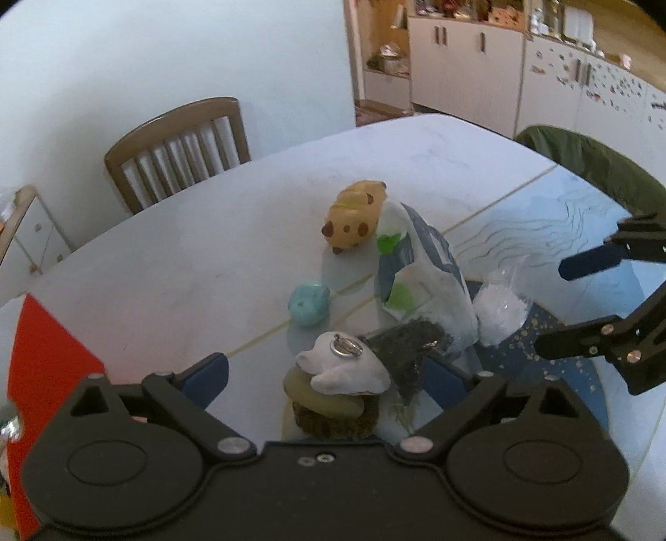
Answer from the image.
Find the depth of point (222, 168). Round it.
The distance between the lens and point (222, 168) is 96 centimetres.

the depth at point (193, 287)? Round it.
The estimated depth of point (193, 287) from the camera is 28 centimetres.

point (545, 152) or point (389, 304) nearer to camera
Of the two, point (545, 152) and point (389, 304), the one nearest the camera is point (389, 304).

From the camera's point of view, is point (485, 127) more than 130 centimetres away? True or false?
True

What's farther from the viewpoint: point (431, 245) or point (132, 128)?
Of point (431, 245) and point (132, 128), the more remote from the camera is point (132, 128).

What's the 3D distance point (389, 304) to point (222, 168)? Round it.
A straight line from point (389, 304) to point (222, 168) would be 93 centimetres long.

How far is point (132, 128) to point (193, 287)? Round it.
The real-world distance between point (132, 128) and point (193, 287) is approximately 87 centimetres.

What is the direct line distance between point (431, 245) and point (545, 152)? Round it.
The straight-line distance between point (431, 245) and point (545, 152) is 50 centimetres.

